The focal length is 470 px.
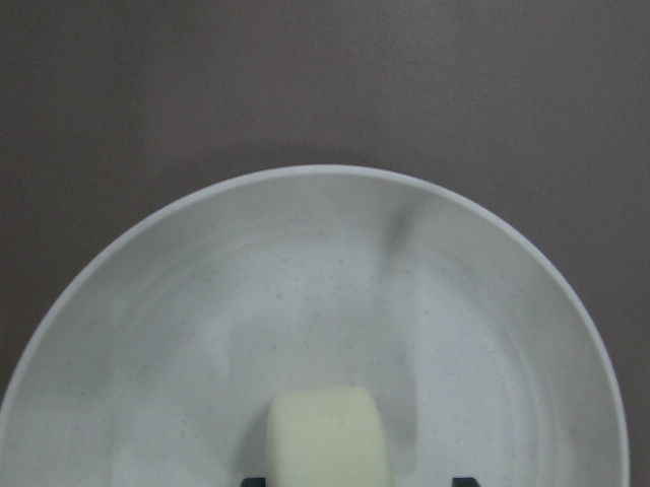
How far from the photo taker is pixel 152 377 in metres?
0.17

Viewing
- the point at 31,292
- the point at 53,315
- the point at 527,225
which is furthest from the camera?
the point at 527,225

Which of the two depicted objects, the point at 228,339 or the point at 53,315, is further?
the point at 228,339

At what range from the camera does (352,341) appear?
178 mm

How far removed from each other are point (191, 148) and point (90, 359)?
0.08 meters

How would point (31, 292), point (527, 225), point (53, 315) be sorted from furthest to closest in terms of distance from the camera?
1. point (527, 225)
2. point (31, 292)
3. point (53, 315)

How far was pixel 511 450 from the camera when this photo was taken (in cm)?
18.2

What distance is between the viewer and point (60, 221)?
168mm

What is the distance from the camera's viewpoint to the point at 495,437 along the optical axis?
0.601 ft

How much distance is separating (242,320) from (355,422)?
57 mm

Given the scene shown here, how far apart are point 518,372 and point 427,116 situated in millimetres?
106

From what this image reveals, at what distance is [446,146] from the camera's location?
0.618 feet

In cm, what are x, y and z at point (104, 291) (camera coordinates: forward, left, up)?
(14.9, 7.0, -1.4)

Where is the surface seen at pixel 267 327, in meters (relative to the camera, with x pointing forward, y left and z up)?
(0.174, 0.021, -0.030)

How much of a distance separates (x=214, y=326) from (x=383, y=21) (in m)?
0.14

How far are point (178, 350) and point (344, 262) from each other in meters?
0.07

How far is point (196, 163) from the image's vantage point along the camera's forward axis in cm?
17.5

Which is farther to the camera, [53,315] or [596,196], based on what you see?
[596,196]

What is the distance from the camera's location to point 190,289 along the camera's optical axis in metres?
0.17

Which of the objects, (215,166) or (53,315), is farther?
(215,166)

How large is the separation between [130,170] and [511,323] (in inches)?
5.98

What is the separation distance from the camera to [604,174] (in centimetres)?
19.7

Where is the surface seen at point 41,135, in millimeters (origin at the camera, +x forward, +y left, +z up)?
(168, 102, 40)
